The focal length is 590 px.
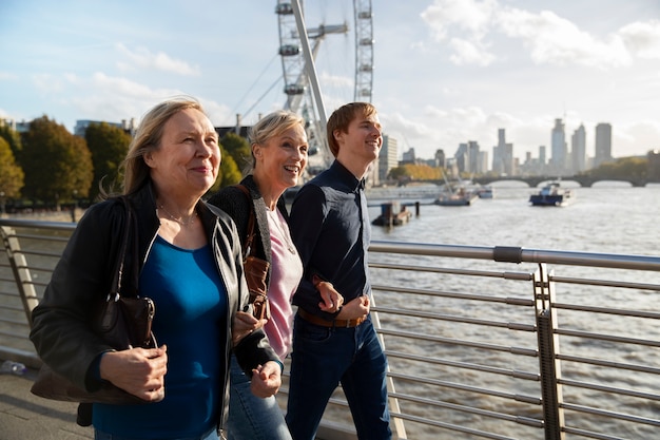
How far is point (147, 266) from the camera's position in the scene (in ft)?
4.69

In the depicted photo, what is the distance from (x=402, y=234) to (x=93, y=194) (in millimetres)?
22395

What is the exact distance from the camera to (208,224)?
5.38ft

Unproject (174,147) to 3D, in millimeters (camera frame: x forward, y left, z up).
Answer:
(1557, 408, 191)

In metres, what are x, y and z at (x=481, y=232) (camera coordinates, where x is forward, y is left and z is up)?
(38.31, -9.77, -0.82)

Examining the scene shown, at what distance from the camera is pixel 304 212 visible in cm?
221

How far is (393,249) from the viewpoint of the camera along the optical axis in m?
2.79

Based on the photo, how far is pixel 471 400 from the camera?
8625 mm

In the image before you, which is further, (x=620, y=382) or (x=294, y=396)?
(x=620, y=382)

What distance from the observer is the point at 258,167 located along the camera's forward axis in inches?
83.8

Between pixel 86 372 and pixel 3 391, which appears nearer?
pixel 86 372

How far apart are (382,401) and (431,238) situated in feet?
111

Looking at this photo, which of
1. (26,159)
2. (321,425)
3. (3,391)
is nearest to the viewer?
(321,425)

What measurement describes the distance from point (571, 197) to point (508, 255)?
265 ft

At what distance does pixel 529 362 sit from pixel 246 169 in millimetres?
8693

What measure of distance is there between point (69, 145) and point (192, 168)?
41570 millimetres

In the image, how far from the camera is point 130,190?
1.57m

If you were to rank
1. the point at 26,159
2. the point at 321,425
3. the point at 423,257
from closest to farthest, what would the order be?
the point at 321,425 < the point at 423,257 < the point at 26,159

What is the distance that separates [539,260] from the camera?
2.40 meters

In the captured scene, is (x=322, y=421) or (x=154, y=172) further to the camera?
(x=322, y=421)

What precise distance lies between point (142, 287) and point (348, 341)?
42.1 inches

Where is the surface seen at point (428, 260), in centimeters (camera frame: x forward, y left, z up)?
(2091, -347, -141)

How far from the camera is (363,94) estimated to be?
6119 centimetres
